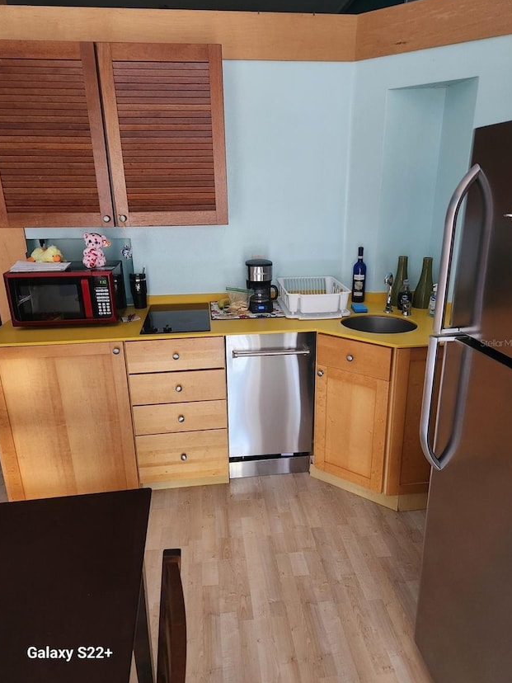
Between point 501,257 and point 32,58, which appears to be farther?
point 32,58

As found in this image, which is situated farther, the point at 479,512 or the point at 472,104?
the point at 472,104

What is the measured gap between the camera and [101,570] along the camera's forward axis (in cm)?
94

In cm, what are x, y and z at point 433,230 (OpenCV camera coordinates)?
(100, -63, 259)

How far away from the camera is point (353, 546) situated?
6.74 ft

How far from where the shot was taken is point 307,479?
8.29 feet

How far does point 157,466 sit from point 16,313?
1023mm

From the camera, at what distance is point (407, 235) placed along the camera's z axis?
2605 millimetres

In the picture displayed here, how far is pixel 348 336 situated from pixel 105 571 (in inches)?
59.4

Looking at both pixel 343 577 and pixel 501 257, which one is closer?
pixel 501 257

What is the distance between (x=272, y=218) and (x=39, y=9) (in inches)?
57.9

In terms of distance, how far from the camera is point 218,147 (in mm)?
2156

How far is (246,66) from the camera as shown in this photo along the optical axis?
2393 millimetres

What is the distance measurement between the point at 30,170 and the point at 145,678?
2033 mm

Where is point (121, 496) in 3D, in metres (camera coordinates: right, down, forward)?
(-0.34, 0.39, 1.15)

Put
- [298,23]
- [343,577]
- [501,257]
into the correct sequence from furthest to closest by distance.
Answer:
[298,23] > [343,577] > [501,257]

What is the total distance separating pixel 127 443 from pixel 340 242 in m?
1.65

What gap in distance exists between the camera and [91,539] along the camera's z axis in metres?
1.02

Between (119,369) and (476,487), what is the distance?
159 cm

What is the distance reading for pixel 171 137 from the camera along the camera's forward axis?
2120mm

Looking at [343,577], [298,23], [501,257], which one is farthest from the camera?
[298,23]

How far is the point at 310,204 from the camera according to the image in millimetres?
2645

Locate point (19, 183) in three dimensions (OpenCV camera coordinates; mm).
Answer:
(-1087, -725, 2112)
